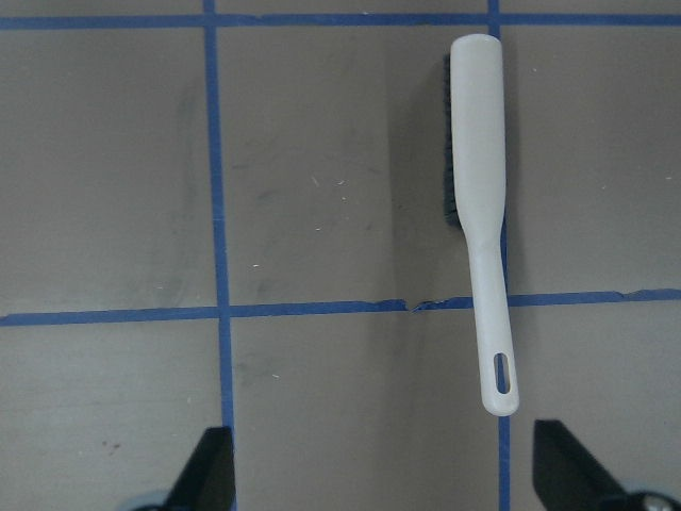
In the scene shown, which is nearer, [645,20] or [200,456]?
[200,456]

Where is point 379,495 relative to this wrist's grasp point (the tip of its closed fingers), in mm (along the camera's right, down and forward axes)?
(20, 148, 267)

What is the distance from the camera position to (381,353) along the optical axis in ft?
1.379

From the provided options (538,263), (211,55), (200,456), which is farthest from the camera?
(538,263)

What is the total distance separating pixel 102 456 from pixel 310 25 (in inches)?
15.55

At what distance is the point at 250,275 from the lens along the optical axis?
1.345 ft

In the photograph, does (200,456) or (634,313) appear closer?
(200,456)

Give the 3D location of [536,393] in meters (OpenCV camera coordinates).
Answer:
(0.170, 0.119, 0.431)

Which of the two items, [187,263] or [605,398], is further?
[605,398]

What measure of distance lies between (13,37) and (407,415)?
444mm

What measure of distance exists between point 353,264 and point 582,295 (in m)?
0.201

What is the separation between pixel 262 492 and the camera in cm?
42.0

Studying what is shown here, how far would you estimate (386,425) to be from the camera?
1.391 feet

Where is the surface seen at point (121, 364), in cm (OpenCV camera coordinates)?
(-18.2, 8.8, 40.7)

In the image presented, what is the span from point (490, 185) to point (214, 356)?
10.17 inches

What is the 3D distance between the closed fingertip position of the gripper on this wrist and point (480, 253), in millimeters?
231

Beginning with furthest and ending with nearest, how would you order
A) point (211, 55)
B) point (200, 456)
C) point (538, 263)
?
point (538, 263) > point (211, 55) > point (200, 456)

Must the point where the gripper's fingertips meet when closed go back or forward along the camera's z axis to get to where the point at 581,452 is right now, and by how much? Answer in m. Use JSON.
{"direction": "back", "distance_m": 0.037}

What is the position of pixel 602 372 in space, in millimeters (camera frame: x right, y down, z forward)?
(229, 101, 433)

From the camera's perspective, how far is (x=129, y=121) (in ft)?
1.302

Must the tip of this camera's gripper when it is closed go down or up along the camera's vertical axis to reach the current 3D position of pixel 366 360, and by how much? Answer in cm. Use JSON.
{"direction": "down", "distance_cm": 3.0}

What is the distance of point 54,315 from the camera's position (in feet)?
1.318

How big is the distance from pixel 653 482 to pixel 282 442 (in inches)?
13.22

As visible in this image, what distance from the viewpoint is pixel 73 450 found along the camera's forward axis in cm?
40.9

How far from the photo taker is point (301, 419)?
16.50 inches

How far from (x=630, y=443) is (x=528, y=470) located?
96mm

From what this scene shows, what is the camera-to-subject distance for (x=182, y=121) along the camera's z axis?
1.311 ft
